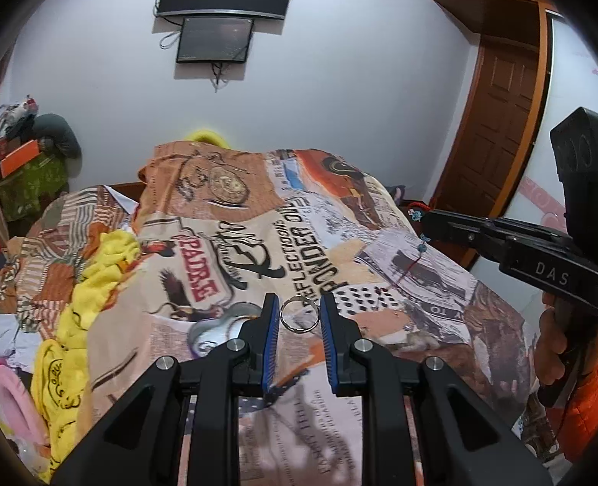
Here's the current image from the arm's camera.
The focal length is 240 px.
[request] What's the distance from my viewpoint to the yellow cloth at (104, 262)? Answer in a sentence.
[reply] In this image, the depth of the yellow cloth at (104, 262) is roughly 0.353 m.
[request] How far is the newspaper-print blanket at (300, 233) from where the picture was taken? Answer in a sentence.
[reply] The newspaper-print blanket at (300, 233) lies at roughly 0.453 m from the camera.
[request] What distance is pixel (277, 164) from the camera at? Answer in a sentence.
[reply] From where the picture was taken, pixel (277, 164) is about 0.836 m away.
